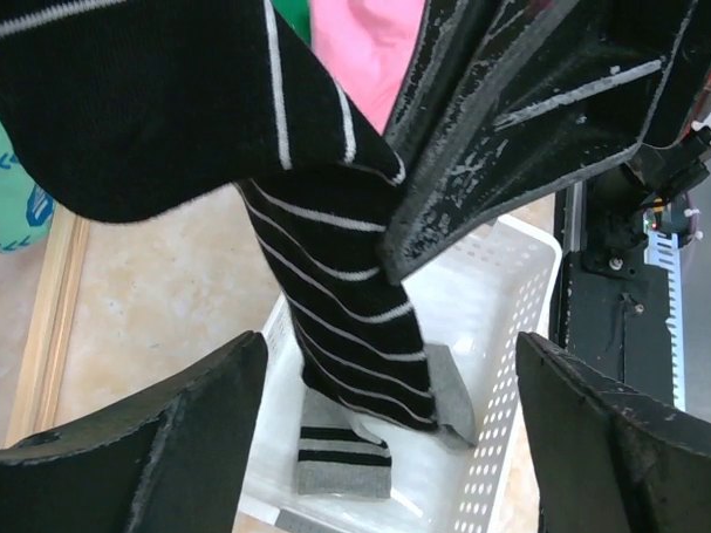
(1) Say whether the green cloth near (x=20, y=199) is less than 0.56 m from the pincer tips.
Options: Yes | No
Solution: Yes
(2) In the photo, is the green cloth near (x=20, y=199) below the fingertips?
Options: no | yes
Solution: no
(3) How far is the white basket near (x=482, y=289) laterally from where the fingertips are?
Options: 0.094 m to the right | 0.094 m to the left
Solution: 0.094 m to the right
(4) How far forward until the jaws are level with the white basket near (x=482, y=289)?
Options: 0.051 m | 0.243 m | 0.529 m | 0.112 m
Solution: 0.243 m
